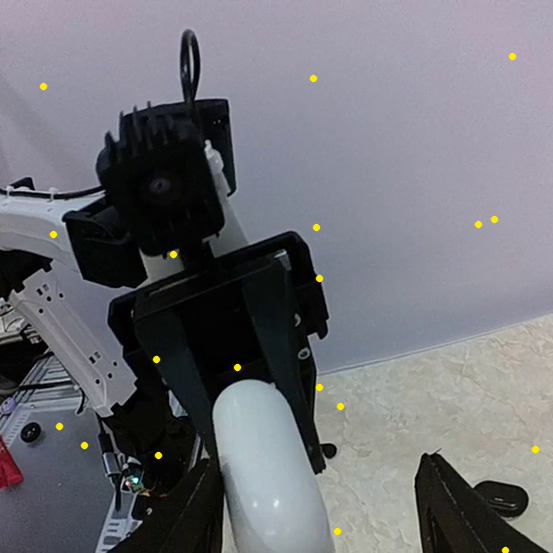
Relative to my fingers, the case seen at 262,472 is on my left.
